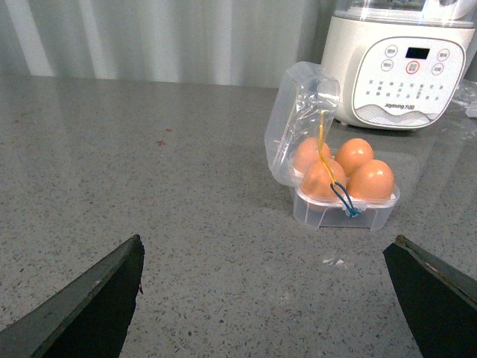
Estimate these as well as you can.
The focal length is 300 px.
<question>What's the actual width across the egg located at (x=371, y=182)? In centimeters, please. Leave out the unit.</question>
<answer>3.8</answer>
